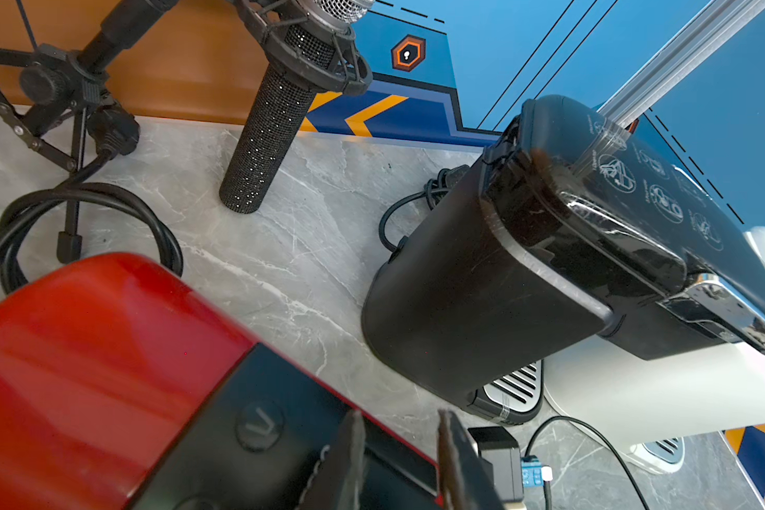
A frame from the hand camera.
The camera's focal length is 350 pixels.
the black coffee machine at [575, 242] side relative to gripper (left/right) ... Right
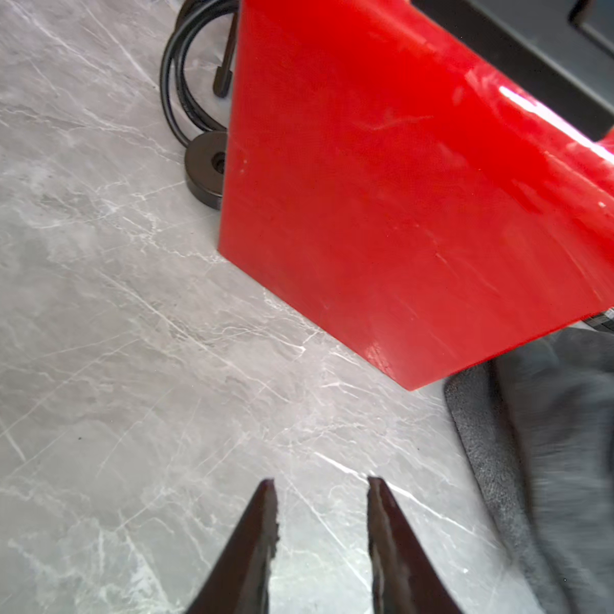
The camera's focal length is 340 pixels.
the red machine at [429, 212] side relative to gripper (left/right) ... Right
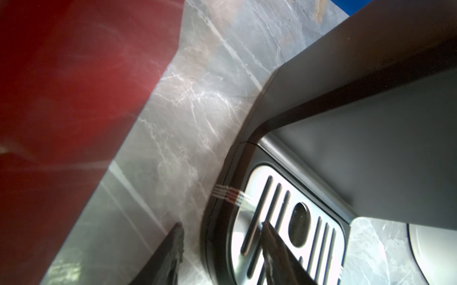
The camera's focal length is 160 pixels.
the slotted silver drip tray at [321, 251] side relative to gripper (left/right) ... Right
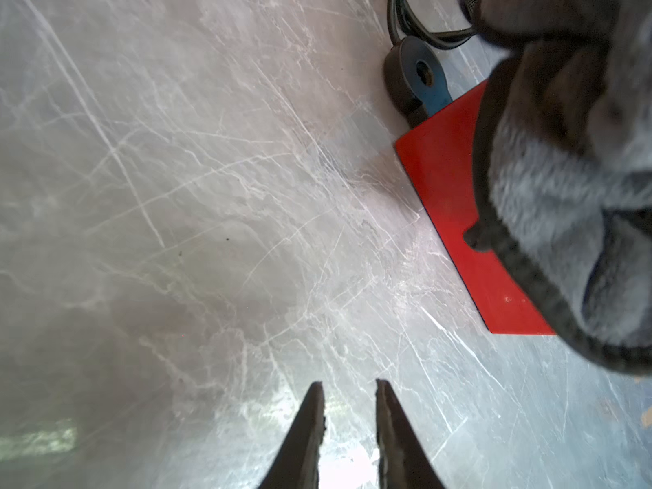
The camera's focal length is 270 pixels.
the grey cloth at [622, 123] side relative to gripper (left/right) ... Right
